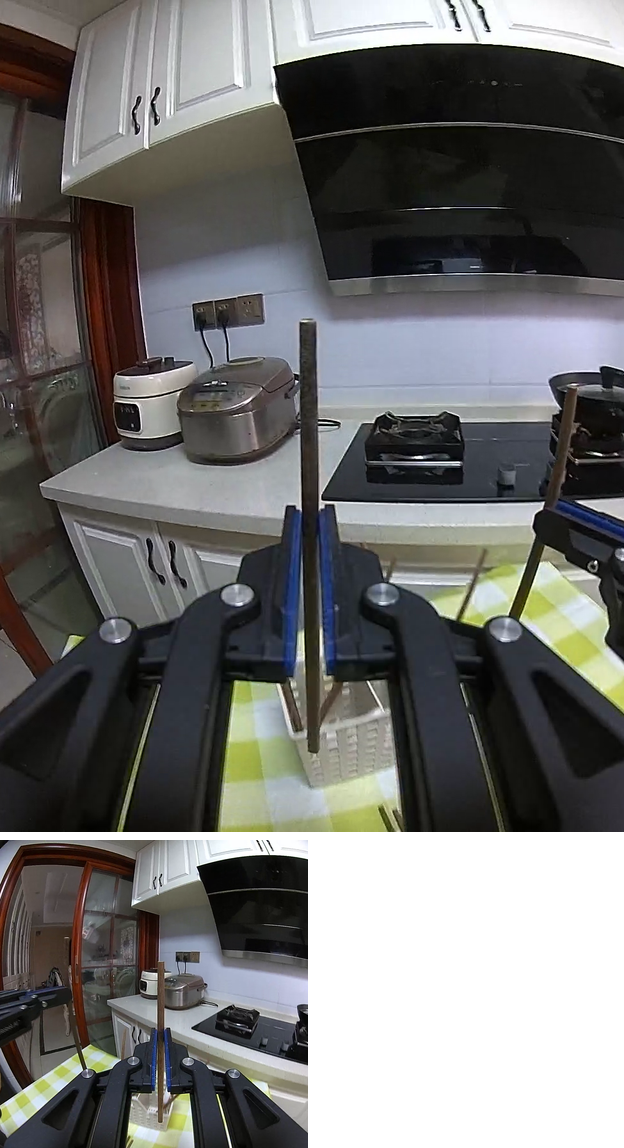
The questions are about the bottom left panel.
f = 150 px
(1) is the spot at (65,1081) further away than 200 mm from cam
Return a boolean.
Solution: True
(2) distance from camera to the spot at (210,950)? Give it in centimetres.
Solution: The depth is 107.7 cm.
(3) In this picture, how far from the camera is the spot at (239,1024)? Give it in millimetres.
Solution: It's about 637 mm away.
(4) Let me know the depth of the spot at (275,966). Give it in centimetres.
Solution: Close to 71.0 cm.
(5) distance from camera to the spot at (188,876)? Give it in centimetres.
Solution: The depth is 69.7 cm.
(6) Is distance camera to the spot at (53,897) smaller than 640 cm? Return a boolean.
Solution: True
